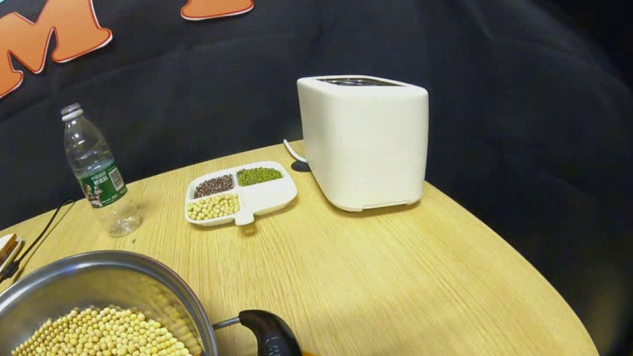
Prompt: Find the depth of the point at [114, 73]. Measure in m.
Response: The depth is 0.449 m.

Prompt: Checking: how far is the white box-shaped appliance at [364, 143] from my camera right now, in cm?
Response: Roughly 28.2 cm from the viewpoint.

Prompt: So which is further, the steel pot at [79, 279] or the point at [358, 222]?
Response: I'd go with the point at [358, 222].

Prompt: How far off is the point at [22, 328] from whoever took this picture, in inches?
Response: Depth: 4.1 in.

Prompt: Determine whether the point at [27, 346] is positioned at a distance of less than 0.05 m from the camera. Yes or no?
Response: No

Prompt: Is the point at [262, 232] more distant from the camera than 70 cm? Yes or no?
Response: No

